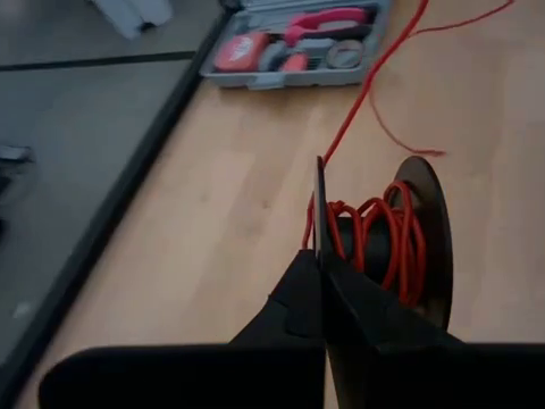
What distance separates the black spool located at x=439, y=252 from the camera? Report lengths in mm. Use a full sentence.
Along the camera's viewing axis, the black spool located at x=439, y=252 is 116 millimetres out.
Which is closest to the camera between the spot at pixel x=442, y=294 and the spot at pixel x=25, y=39? Use a full sentence.
Comparing the spot at pixel x=442, y=294 with the spot at pixel x=25, y=39, the nearer to the camera is the spot at pixel x=442, y=294.
From the camera's point of view, is the spot at pixel x=199, y=38 or the spot at pixel x=52, y=263 farther away? Use a full sentence.
Checking the spot at pixel x=52, y=263 against the spot at pixel x=199, y=38, the farther from the camera turns out to be the spot at pixel x=199, y=38.
Say the depth of the spot at pixel x=191, y=101. Report lengths in mm. Use a full sentence.
The distance between the lens and the spot at pixel x=191, y=101 is 469 millimetres.
